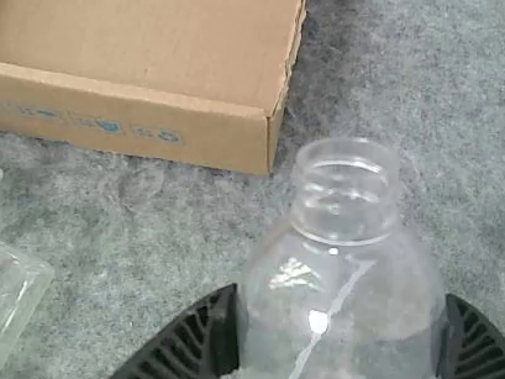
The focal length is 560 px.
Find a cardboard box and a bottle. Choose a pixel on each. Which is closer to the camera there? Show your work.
Cardboard box: pixel (145, 38), depth: about 26.1 cm
Bottle: pixel (340, 321), depth: about 11.8 cm
Comparison: 11.8 < 26.1
Closer: bottle
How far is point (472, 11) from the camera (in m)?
0.277
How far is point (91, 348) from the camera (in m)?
0.217
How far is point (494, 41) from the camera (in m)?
0.272
